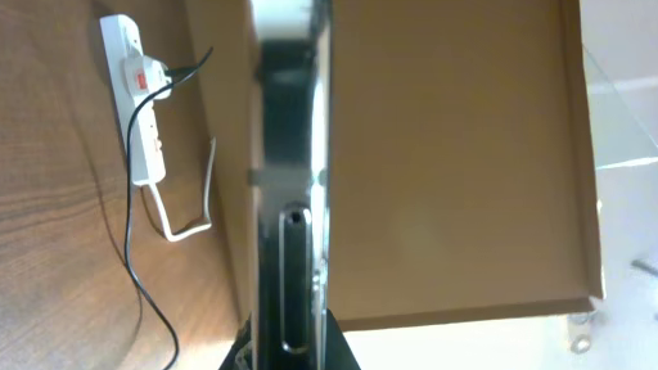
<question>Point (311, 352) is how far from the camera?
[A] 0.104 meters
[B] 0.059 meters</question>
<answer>B</answer>
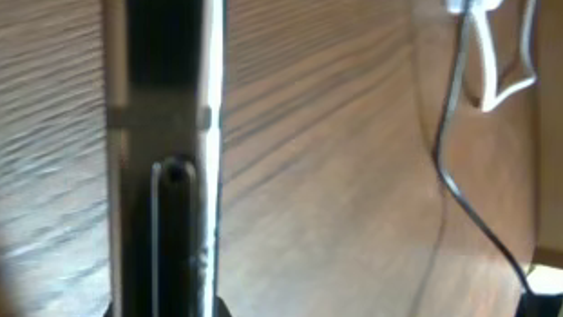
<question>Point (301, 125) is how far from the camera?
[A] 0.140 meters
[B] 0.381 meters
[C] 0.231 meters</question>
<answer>C</answer>
